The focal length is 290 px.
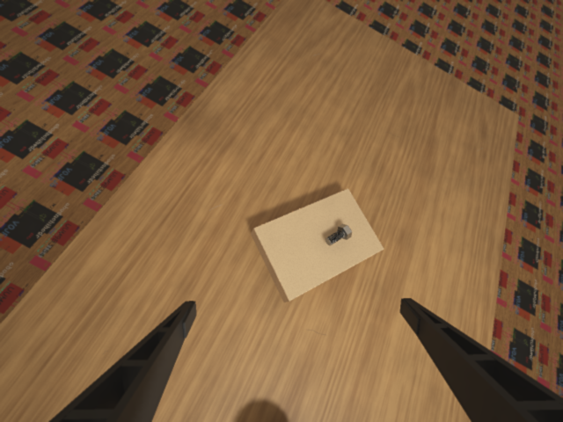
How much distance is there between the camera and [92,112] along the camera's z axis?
117.7 centimetres

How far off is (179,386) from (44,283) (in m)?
0.191

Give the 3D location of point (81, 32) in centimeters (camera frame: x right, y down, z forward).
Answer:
(-90.3, -80.3, 129.9)

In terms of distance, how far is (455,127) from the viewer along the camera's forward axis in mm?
582

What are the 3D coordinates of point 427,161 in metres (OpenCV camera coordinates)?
(0.268, -0.092, 0.531)

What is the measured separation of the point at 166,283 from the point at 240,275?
0.091m

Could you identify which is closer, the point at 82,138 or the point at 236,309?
the point at 236,309

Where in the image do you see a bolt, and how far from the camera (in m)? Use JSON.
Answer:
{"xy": [339, 235], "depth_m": 0.385}

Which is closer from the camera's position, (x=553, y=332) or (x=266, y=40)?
(x=266, y=40)

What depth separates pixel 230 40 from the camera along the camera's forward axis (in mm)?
1497

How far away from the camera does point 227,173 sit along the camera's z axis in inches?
16.79

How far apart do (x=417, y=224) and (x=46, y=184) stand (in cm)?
121.6

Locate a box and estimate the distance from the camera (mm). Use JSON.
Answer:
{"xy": [307, 248], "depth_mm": 384}

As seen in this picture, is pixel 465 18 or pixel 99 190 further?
pixel 465 18

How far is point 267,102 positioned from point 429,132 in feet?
1.052

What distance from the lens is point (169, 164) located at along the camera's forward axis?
1.345 feet

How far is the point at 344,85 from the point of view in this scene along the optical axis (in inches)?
21.67

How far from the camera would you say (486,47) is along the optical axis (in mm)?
2050

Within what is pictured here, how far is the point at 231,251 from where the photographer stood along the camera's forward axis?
1.269 feet
